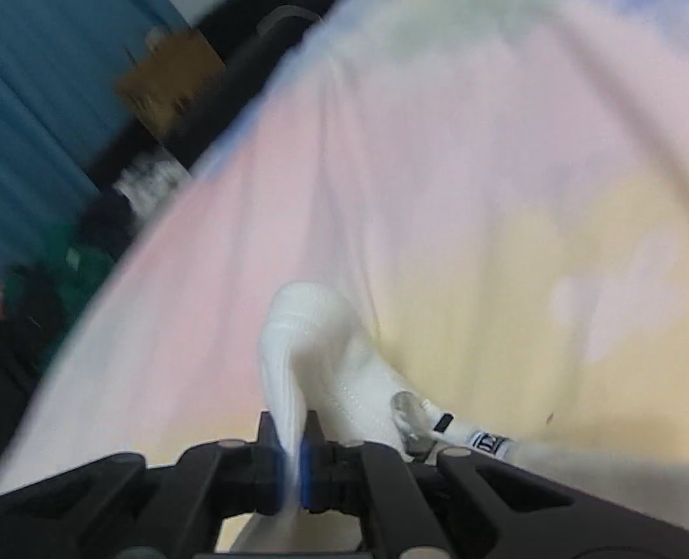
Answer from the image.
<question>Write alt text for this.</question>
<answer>Black robotic gripper grasping white fabric over a pastel sheet.</answer>
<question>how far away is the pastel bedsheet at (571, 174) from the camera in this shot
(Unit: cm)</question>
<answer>About 21.6 cm from the camera.</answer>
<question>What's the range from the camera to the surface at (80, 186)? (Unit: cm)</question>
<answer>It's roughly 142.1 cm from the lens.</answer>
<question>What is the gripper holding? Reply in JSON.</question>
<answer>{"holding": "white sock-like fabric item"}</answer>
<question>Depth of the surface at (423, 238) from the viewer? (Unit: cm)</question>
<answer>It's roughly 24.5 cm from the lens.</answer>
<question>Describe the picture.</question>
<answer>A black gripper pinches a white, sock-like piece of fabric above a pastel-coloured sheet, with a blue curtain and dark clutter in the background.</answer>
